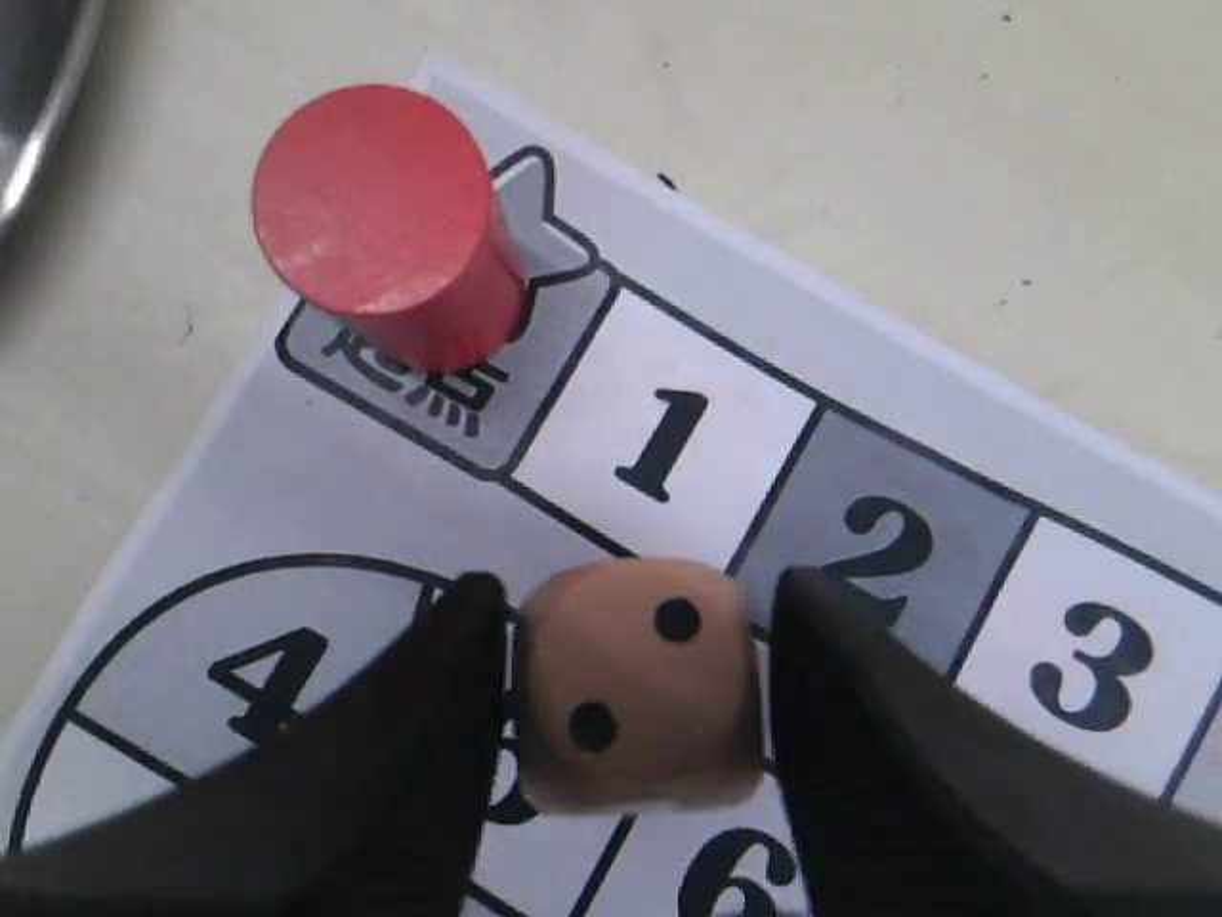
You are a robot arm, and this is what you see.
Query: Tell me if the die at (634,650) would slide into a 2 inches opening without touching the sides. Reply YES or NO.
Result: YES.
